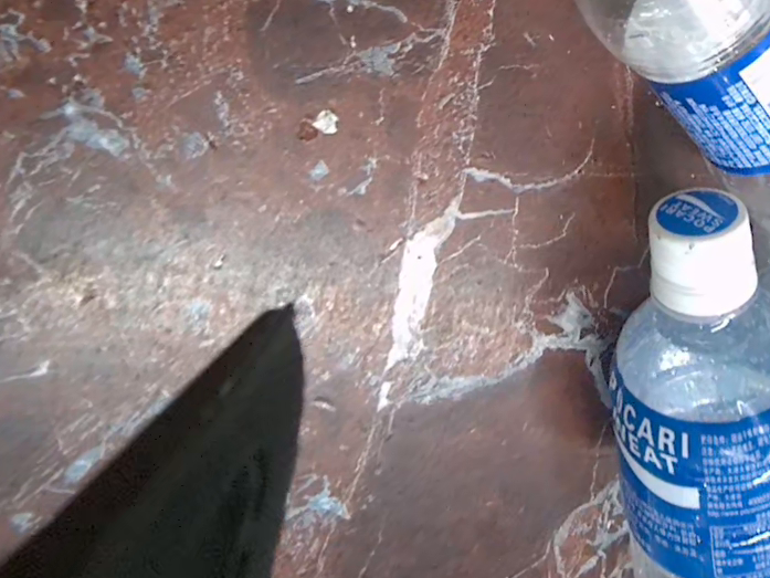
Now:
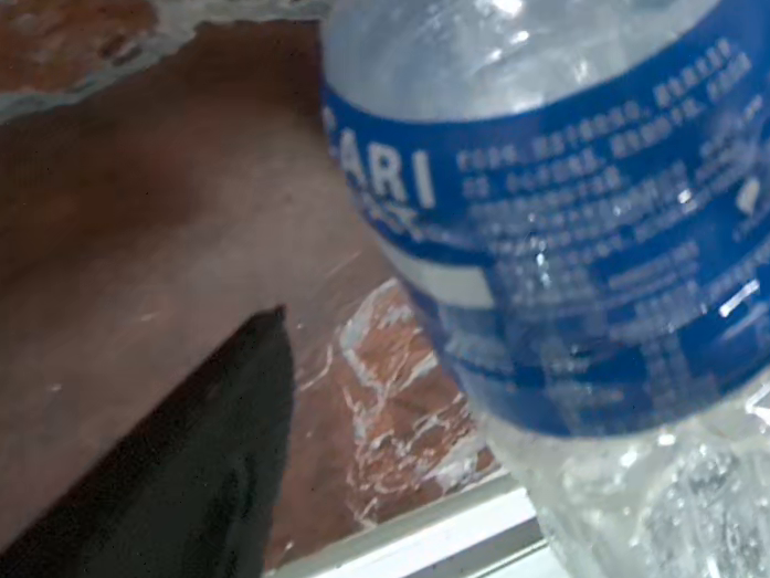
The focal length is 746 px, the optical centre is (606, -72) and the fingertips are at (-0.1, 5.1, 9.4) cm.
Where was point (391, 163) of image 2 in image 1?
[670, 436]
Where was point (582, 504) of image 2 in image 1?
out of view
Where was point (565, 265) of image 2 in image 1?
[732, 491]
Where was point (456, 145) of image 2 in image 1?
[699, 432]
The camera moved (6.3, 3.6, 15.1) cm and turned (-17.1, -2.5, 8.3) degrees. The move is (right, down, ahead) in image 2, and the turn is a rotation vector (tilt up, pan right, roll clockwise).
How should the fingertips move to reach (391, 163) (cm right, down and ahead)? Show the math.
Match in image 1: (670, 436)
Lens distortion: small
Corrected for the turn = (670, 436) rotated by (17.1, 2.5, -8.3) degrees = (741, 147)
Disparity in x = 741 - 391 = 350 px
Pixels from centre = 741 - 606 = 135 px
Depth = (focal length * move right - pixels from centre * move ahead) / disparity = (746 * 6.3 - 135 * 15.1) / 350 = (4699.8 - 2038.5) / 350 = 2661.3 / 350 = 7.6 cm
Right of the camera ~ -2.2 cm
Down from the camera ~ 2.2 cm
From the fingertips = (right, down, depth) - fingertips = (-2.2, 2.2, 7.6) - (-0.1, 5.1, 9.4) = (-2.1, -2.9, -1.8) cm
Between the fingers? no
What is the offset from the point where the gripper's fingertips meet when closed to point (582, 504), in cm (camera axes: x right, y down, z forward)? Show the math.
Match in image 1: out of view, so can't triangulate
Estimated depth ~ 10.0 cm
Right of the camera ~ -0.3 cm
Down from the camera ~ 7.2 cm
From the fingertips = (right, down, depth) - fingertips = (-0.3, 7.2, 10.0) - (-0.1, 5.1, 9.4) = (-0.2, 2.1, 0.6) cm
Between the fingers? no
